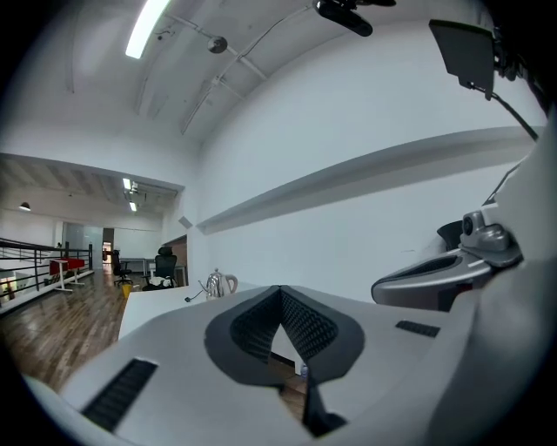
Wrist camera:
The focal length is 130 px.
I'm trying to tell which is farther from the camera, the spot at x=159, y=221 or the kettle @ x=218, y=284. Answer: the spot at x=159, y=221
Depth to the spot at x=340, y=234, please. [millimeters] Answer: approximately 721 mm
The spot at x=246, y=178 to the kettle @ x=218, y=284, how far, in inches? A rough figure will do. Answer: approximately 33 in
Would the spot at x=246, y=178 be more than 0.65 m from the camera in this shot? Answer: yes
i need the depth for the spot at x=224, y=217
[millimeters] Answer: approximately 1495 mm
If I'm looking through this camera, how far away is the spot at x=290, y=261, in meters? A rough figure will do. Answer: approximately 0.92 m
